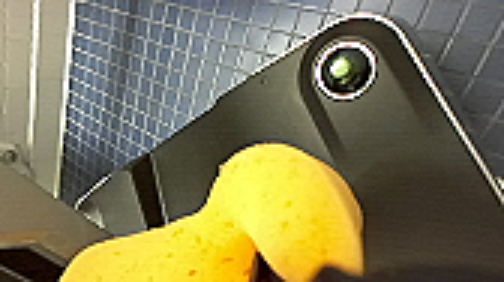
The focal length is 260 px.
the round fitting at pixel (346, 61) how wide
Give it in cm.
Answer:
5.0cm wide.
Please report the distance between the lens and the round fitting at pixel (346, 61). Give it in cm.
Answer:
Approximately 23.4cm.
